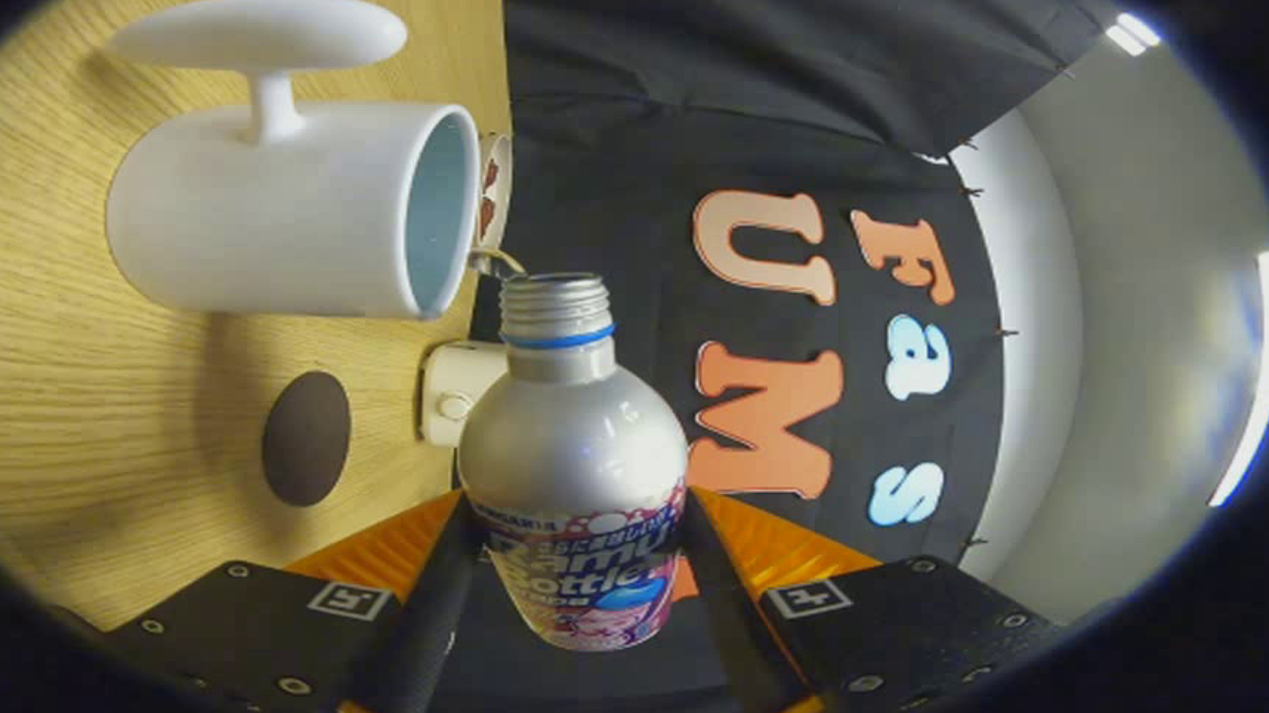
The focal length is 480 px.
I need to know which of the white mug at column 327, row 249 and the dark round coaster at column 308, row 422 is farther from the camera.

dark round coaster

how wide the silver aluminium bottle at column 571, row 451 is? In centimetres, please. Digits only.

6.0

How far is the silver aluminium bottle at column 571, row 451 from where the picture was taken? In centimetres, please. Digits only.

10.9

